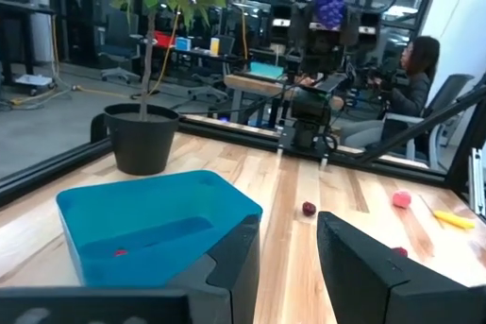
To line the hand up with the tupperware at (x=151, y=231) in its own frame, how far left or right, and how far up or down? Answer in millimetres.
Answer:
Left 145 millimetres / down 144 millimetres.
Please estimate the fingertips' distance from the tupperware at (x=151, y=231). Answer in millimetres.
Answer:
Approximately 312 millimetres.
